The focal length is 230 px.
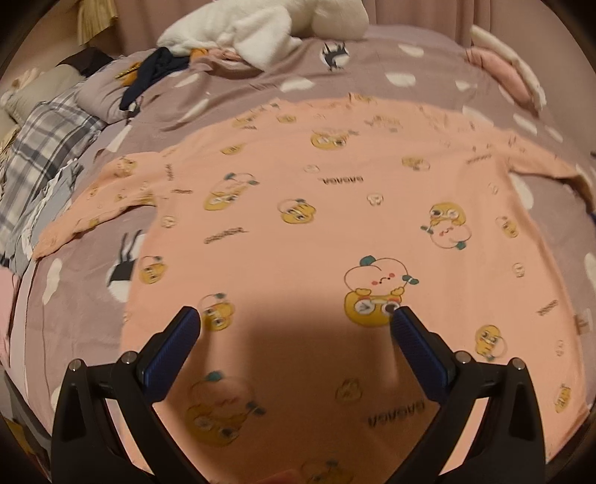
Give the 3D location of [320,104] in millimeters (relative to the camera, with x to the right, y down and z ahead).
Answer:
(29, -181, 259)

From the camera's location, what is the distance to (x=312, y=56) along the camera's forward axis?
368 millimetres

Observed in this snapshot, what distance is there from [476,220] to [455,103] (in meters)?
0.282

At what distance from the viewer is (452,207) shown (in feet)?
0.485

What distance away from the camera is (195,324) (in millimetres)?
100

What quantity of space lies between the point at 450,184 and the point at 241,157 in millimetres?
189

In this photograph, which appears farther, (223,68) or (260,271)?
(223,68)

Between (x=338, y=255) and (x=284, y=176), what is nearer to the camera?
(x=338, y=255)

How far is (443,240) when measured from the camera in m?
0.133

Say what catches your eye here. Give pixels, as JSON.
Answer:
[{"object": "mauve bedspread", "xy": [231, 85]}]

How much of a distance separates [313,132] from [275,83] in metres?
0.211

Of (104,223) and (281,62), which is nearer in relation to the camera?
(104,223)

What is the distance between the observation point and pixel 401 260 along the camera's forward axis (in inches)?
5.05

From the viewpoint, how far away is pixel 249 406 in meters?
0.092

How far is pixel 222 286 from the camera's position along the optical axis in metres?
0.131

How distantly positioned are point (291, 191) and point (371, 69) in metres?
0.378

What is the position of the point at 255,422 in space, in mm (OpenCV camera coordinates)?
(-21, 88, 87)

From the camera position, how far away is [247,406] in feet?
0.302
